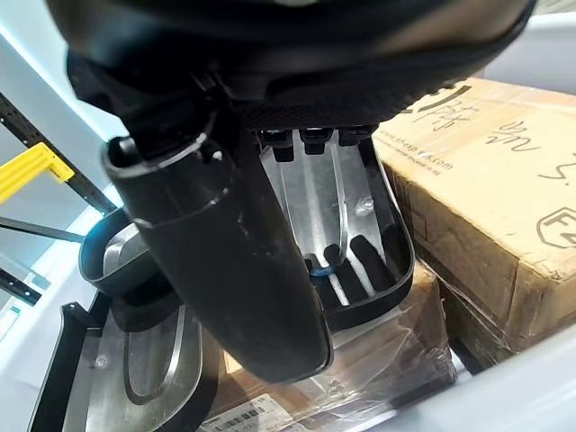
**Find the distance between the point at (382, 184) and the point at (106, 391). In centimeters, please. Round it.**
~29 centimetres

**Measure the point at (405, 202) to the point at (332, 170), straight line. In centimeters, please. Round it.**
~7 centimetres

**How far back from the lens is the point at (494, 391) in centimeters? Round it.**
~9 centimetres

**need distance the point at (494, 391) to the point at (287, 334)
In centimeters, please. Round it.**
~8 centimetres

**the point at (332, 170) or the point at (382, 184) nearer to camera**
The point at (382, 184)

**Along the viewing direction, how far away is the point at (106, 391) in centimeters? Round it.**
~23 centimetres

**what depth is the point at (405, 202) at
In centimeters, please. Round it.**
~23 centimetres

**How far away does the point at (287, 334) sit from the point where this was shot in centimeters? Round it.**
~8 centimetres

